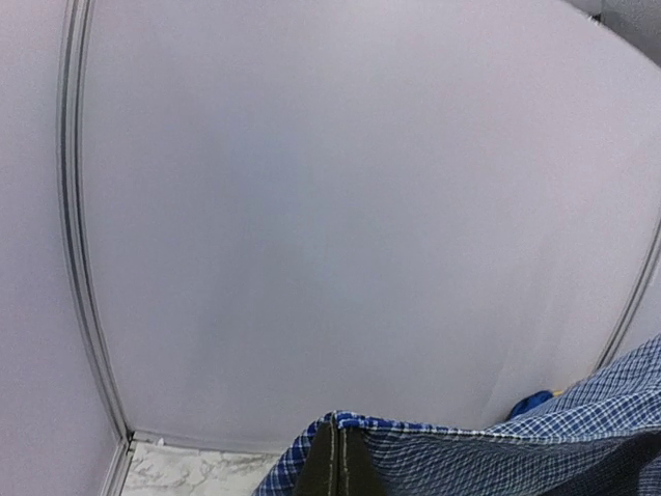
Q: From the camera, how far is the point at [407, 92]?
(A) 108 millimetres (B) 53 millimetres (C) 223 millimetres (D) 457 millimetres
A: (D)
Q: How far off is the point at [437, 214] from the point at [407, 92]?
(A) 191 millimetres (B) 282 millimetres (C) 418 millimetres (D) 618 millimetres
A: (A)
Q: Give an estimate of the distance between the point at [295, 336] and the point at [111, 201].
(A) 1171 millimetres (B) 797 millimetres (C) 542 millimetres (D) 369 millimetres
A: (D)
